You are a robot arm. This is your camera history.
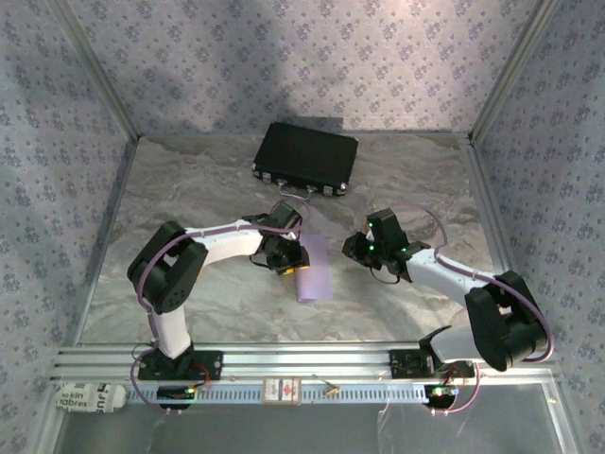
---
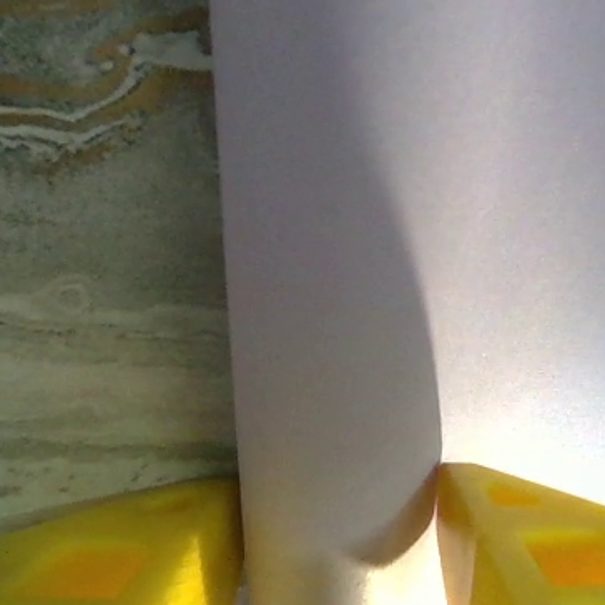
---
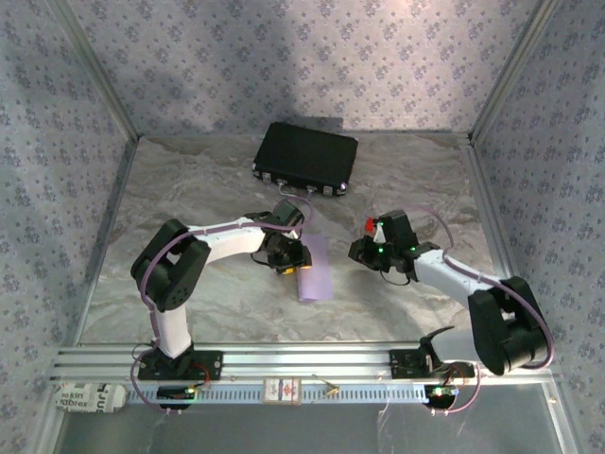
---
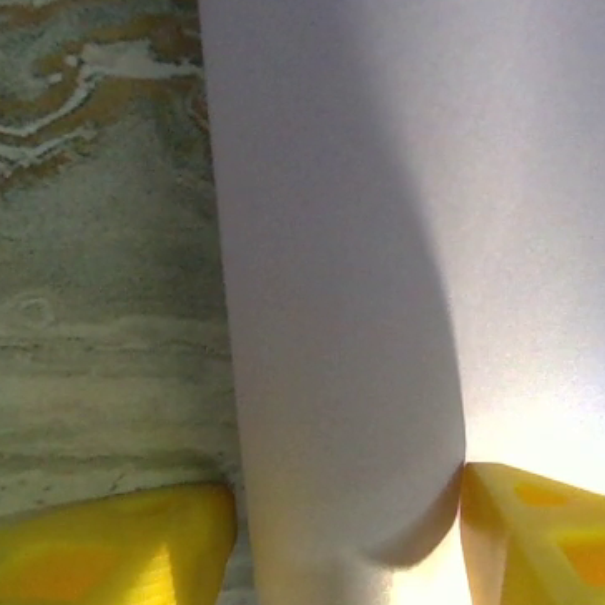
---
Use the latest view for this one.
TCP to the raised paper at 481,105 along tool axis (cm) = 1.0
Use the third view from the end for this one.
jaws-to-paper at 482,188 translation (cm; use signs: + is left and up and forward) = (-1.9, 4.3, 1.1)
